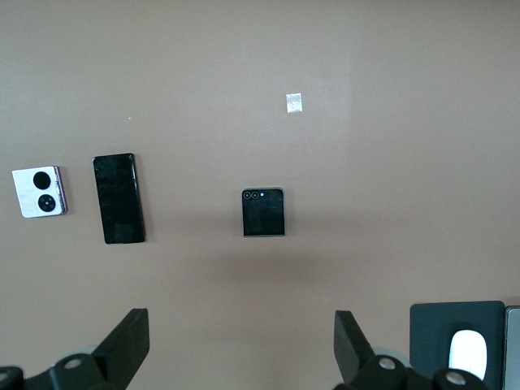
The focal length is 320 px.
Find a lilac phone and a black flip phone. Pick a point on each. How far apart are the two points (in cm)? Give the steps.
Lilac phone: pixel (39, 192), depth ≈ 55.0 cm
Black flip phone: pixel (262, 212), depth ≈ 54.1 cm
Difference across the image ≈ 39.5 cm
Depth difference = 55.0 - 54.1 = 0.9 cm
Total distance = sqrt(difference across the image^2 + depth difference^2) = sqrt(39.5^2 + 0.9^2) = 39.5 cm
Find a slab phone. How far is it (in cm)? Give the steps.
Position in the image: (119, 198)
Edges: (113, 155), (126, 243)
Span in pixels = sqrt((126 - 113)^2 + (243 - 155)^2) = 89 px
True span ≈ 15.6 cm
Distance from the camera = focal length * true span / span in pixels = 320 * 15.6 / 89 = 56.1 cm
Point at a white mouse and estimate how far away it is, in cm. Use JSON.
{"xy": [467, 353], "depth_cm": 55.2}
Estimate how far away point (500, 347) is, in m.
0.559
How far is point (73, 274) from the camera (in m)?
0.585
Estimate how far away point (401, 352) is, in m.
0.573
